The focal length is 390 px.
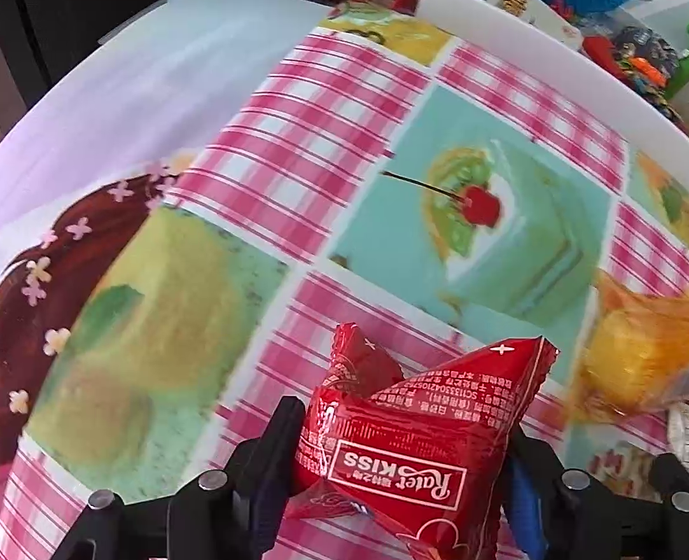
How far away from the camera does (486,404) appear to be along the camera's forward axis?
0.078 meters

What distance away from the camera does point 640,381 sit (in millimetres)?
112

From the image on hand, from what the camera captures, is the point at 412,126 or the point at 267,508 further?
the point at 412,126

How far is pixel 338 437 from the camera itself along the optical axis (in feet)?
0.249

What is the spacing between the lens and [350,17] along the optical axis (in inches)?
7.66

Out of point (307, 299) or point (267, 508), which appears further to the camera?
point (307, 299)

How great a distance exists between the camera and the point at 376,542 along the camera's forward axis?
0.113 meters

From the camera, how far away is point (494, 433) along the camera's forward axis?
0.075 meters

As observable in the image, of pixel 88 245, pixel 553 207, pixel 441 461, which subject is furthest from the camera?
pixel 553 207

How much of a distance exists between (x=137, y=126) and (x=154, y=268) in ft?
0.265

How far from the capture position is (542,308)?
15.5 cm

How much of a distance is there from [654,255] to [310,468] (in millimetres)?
214

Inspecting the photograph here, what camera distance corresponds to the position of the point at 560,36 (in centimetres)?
28.3

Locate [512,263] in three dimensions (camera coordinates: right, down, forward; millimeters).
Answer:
(73, -8, 159)

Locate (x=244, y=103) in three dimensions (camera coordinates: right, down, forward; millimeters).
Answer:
(-50, -86, 173)

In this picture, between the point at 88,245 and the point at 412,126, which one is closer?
the point at 88,245

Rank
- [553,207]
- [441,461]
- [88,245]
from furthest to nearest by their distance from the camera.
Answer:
[553,207] > [88,245] > [441,461]

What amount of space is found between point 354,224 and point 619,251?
5.52 inches

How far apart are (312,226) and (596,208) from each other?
0.483 ft

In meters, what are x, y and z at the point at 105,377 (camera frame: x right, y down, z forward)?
(-0.090, 0.034, 0.123)

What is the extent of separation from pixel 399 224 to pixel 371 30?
0.127m

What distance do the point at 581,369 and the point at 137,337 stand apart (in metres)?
0.183

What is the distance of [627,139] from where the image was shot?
0.204m
